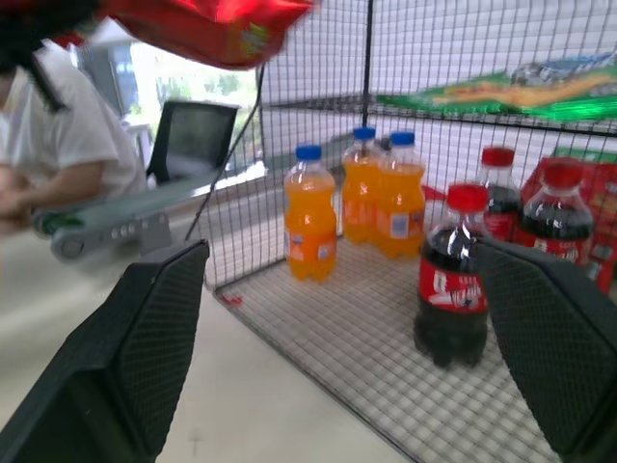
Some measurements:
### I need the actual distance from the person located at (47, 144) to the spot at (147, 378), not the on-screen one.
Around 40.3 inches.

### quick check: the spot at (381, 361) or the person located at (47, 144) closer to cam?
Going with the spot at (381, 361).

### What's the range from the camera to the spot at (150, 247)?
Looks like 20.1 inches.

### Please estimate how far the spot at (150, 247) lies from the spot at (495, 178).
Approximately 16.7 inches.

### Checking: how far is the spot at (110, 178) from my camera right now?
It's 36.5 inches away.

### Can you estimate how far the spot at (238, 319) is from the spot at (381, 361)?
Roughly 5.9 inches in a straight line.

